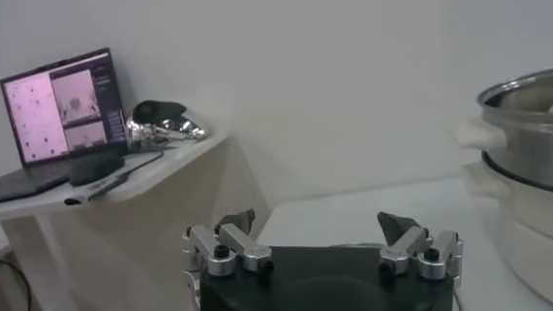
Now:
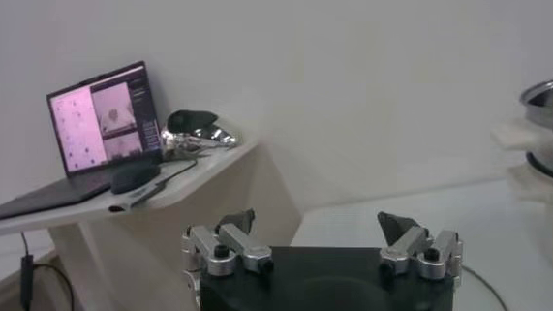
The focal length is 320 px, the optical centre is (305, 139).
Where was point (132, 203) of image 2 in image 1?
[89, 196]
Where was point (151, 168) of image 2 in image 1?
[114, 159]
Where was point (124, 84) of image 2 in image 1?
[87, 72]
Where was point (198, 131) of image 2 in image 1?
[165, 122]
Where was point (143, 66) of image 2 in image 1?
[108, 53]
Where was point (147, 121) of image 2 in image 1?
[112, 111]
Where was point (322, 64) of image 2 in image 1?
[294, 58]
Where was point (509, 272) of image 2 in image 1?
[464, 264]
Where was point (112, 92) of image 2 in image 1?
[74, 79]
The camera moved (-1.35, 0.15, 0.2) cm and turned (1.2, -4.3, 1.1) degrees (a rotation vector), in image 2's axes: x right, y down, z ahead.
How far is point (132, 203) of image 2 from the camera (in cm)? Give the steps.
In image 1: (89, 196)
Lens distortion: small
With the camera's turn undone = (89, 196) rotated by (-1.2, 4.3, -1.1) degrees = (123, 204)
Disparity in x = 123 - 132 = -9 px, too small to triangulate
Depth ~ 44.8 cm
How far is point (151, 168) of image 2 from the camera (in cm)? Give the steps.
In image 1: (114, 159)
Lens distortion: small
With the camera's turn undone = (114, 159) rotated by (-1.2, 4.3, -1.1) degrees = (145, 168)
Disparity in x = 145 - 151 = -6 px, too small to triangulate
Depth ~ 61.8 cm
